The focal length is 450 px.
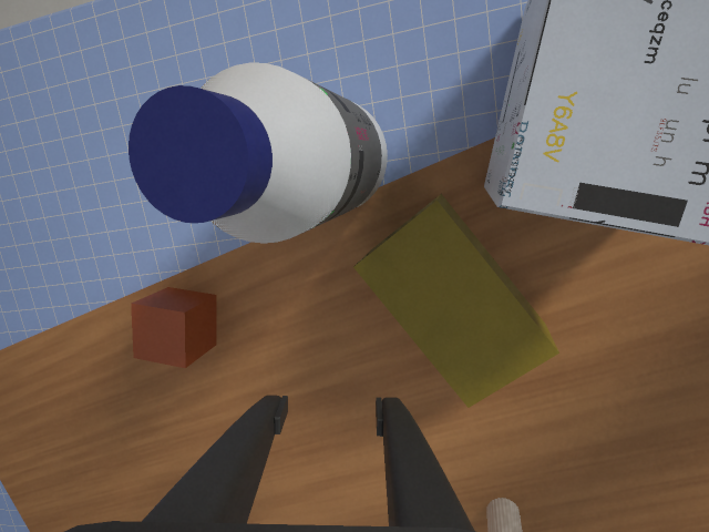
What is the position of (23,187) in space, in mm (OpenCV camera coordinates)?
(-188, -44, 259)

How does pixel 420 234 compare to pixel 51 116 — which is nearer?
pixel 420 234

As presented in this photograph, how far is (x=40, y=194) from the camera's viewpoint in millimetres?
258

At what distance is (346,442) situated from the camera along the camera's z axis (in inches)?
9.72

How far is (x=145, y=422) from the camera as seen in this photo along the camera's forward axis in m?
0.277

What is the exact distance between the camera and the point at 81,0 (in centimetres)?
112.4

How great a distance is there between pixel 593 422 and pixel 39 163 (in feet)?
1.047

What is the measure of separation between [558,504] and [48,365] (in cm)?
30.5

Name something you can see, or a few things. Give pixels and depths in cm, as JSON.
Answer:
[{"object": "bottle", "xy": [256, 153], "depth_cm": 10.2}, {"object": "cap", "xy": [503, 515], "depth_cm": 22.1}, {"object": "box", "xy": [664, 115], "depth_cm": 10.3}, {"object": "block", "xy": [456, 303], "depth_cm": 18.0}]

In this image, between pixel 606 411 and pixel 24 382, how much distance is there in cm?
33.9

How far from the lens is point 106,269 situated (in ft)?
0.850

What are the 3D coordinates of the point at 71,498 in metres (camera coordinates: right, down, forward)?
(-0.191, 0.156, 0.307)

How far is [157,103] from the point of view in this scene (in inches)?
3.95

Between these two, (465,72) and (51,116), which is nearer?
(465,72)

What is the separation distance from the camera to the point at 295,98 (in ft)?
0.398

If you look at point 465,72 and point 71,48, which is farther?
point 71,48

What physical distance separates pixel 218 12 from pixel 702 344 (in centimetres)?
26.3

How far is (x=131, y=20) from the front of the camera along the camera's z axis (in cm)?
22.2
